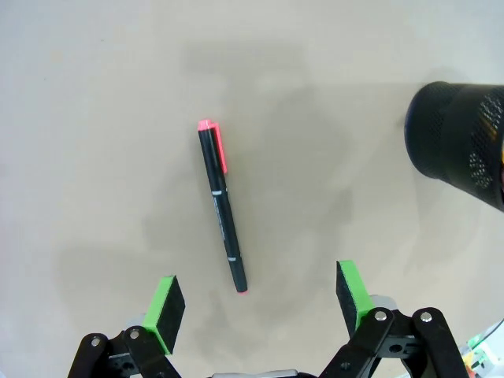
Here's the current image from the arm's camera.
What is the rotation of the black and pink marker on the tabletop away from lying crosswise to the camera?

80 deg

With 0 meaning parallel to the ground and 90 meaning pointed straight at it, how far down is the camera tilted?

73 deg

